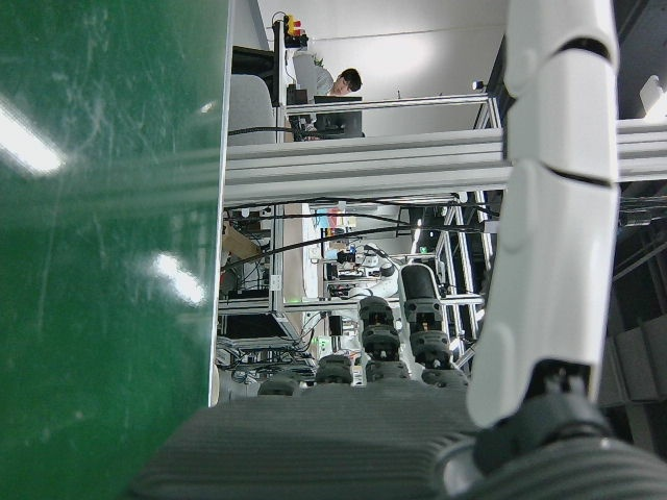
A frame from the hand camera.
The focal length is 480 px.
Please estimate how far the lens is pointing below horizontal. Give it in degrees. About 3 degrees
